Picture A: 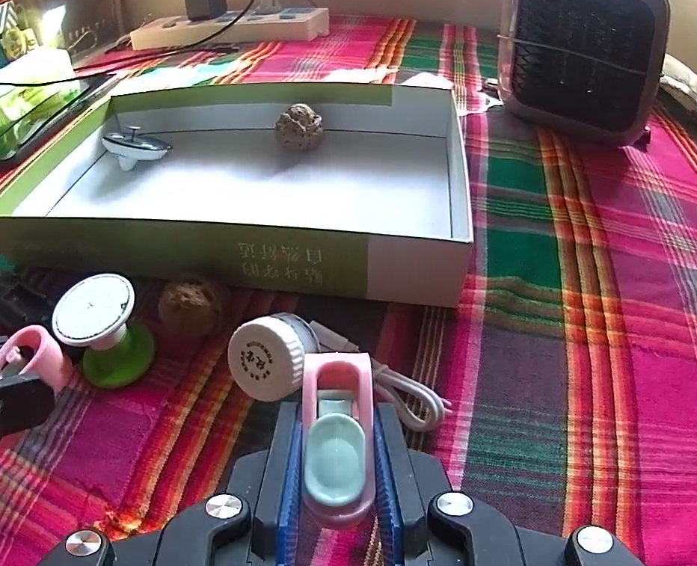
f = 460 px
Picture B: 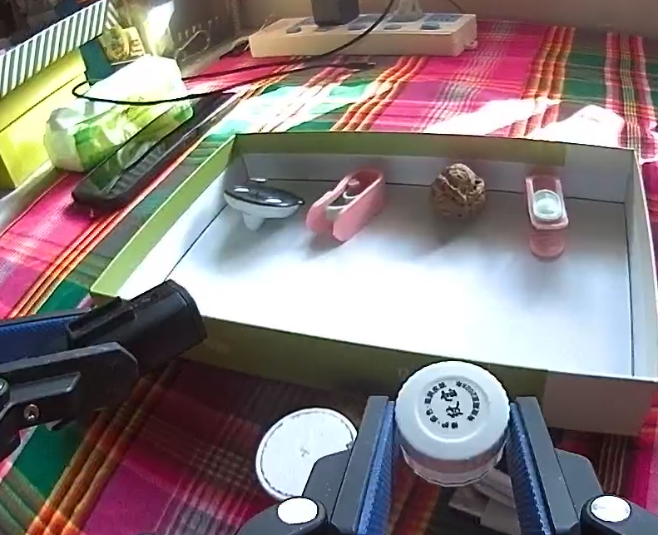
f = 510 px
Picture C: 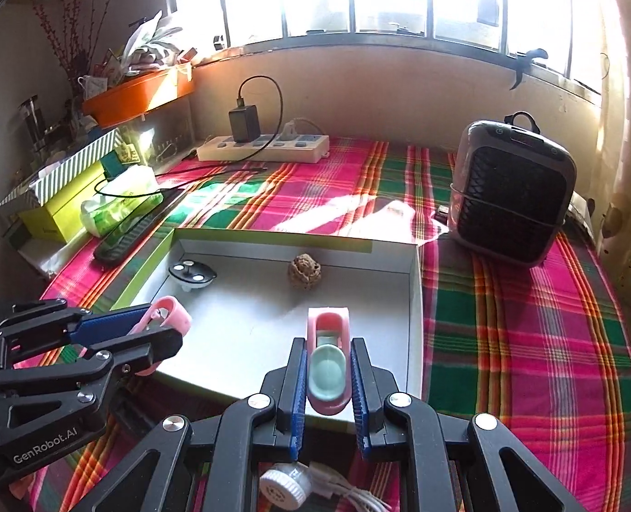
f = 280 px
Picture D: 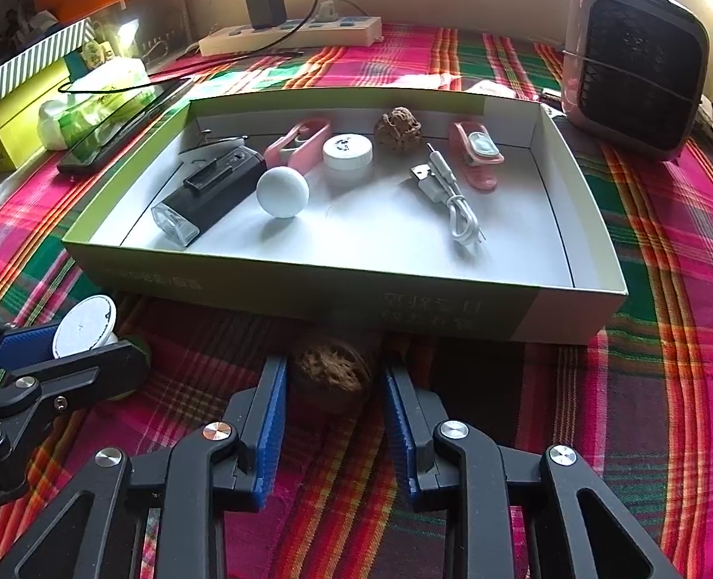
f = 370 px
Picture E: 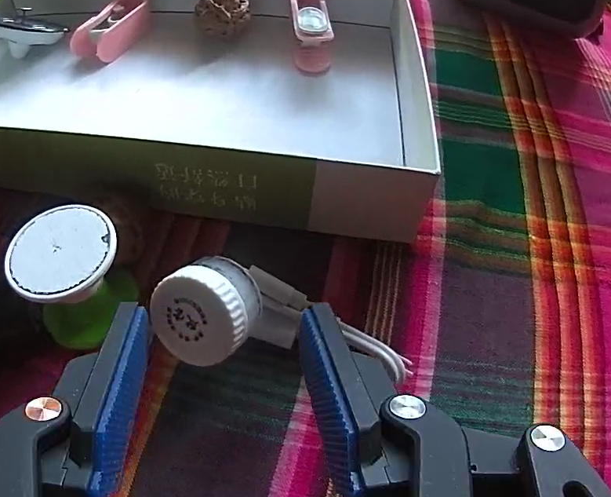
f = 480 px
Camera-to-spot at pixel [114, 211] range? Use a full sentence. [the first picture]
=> The spot at pixel [114, 211] has a depth from the camera of 239 millimeters.
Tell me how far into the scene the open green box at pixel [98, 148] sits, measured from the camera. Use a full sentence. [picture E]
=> The distance from the camera to the open green box at pixel [98, 148] is 140 millimeters.
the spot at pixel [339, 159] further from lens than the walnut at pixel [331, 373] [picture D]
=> Yep
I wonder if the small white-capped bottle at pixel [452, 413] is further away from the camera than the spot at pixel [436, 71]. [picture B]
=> Nope
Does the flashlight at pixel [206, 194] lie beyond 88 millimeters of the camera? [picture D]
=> Yep
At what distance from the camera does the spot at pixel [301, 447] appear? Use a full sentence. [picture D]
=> The spot at pixel [301, 447] appears at a camera distance of 117 millimeters.
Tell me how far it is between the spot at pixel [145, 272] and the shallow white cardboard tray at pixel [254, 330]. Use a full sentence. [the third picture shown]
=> The shallow white cardboard tray at pixel [254, 330] lies at a distance from the spot at pixel [145, 272] of about 122 millimeters.
